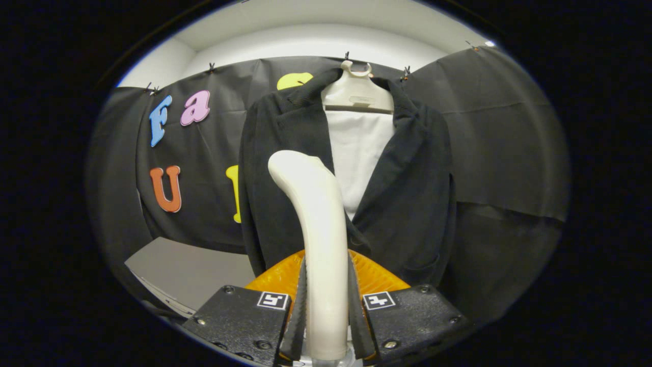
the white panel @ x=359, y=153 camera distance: 248 mm
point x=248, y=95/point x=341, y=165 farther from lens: Point x=248, y=95
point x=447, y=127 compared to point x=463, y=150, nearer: Point x=447, y=127
